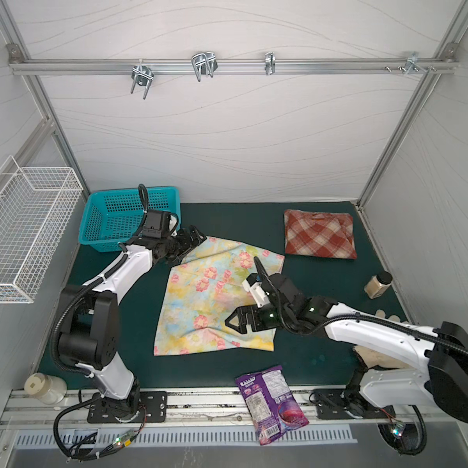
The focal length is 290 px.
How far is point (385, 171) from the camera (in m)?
1.127
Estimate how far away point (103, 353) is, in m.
0.464
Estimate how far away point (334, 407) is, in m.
0.751
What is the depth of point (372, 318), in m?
0.533
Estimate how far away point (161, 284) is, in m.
0.985
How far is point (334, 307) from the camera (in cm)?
59.0
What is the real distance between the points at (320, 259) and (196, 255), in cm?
46.6
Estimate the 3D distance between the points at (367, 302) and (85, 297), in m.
0.891
